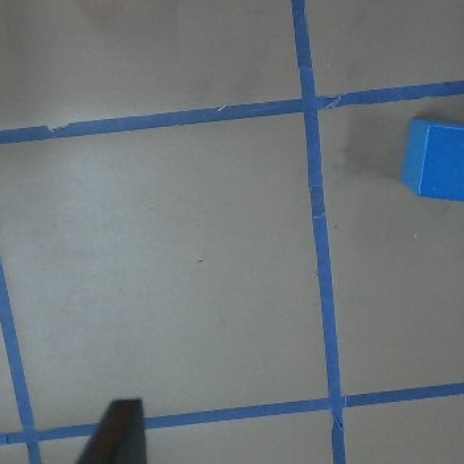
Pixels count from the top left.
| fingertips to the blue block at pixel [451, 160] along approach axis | 25.7cm. |
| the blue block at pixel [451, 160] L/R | Right. |
